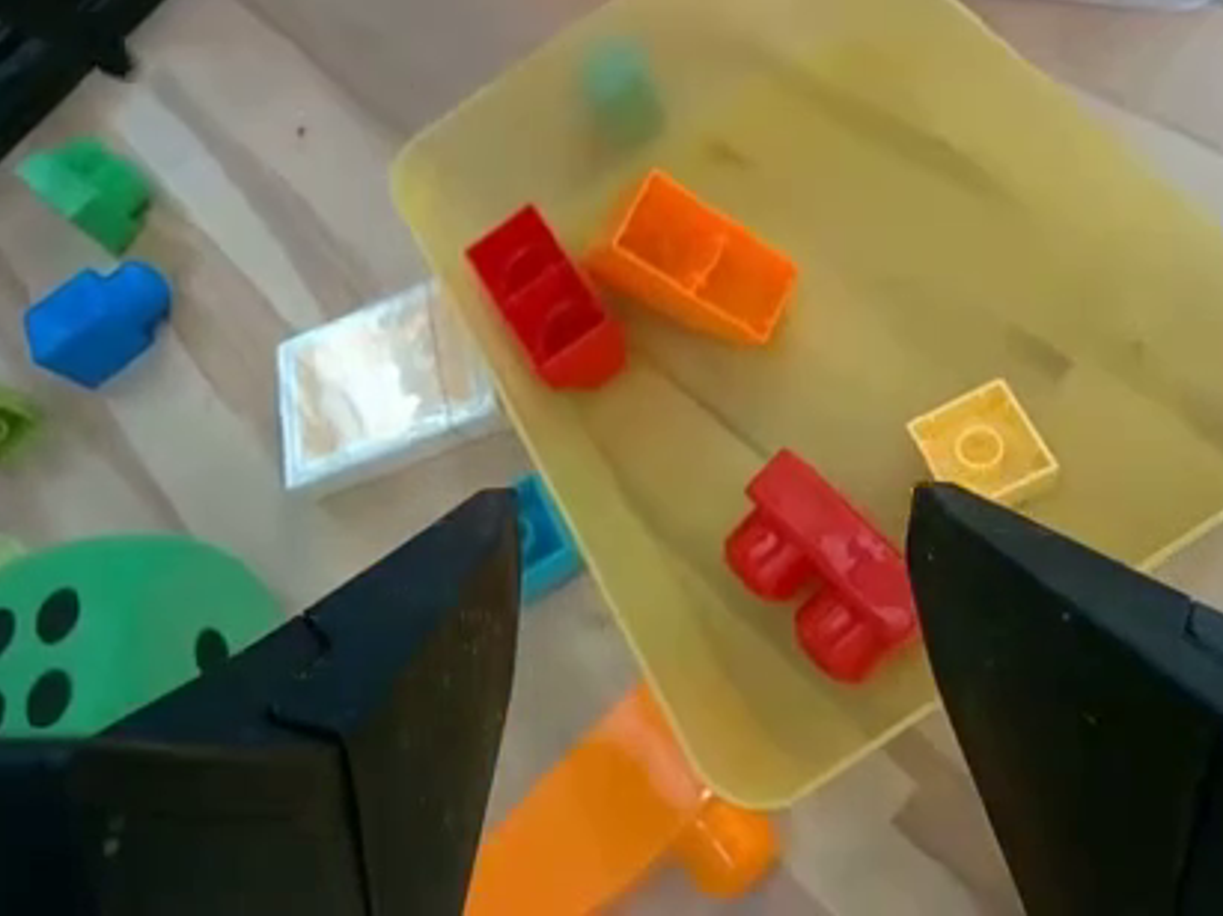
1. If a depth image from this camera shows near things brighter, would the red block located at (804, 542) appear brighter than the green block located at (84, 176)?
Yes.
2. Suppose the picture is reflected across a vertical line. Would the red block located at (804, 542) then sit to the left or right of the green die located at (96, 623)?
Left.
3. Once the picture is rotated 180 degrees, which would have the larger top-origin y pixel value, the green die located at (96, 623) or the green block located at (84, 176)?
The green block.
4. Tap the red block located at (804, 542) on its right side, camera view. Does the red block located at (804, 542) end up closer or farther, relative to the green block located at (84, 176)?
Closer.
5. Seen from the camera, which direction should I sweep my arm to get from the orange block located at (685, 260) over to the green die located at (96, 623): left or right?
Left.
